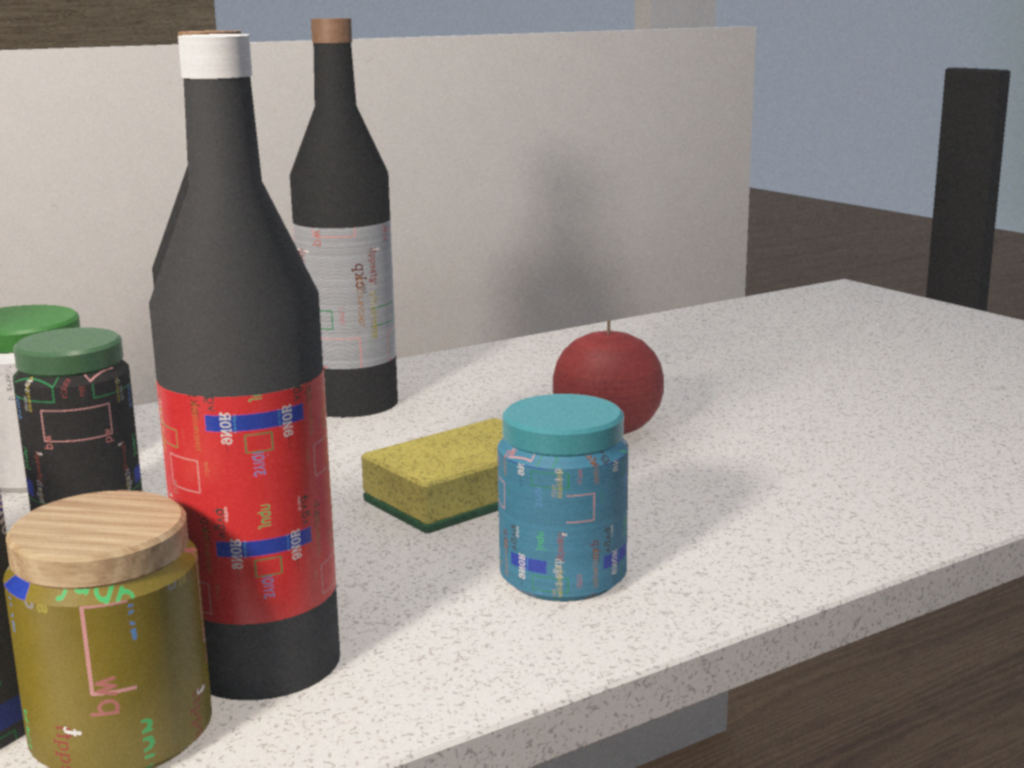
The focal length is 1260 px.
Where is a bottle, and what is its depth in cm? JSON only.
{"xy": [346, 233], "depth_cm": 95.0}
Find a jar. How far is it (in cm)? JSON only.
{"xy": [75, 414], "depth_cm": 73.4}
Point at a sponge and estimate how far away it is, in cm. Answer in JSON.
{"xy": [436, 477], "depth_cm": 77.5}
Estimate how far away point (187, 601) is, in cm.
53.7
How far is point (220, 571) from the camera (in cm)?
57.5
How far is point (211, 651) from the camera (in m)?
0.591
